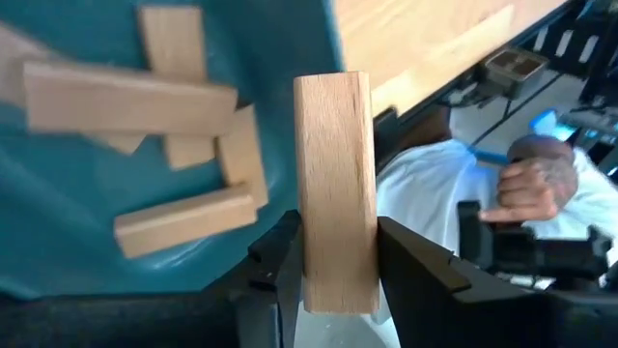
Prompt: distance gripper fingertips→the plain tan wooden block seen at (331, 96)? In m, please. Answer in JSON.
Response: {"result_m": 0.046}

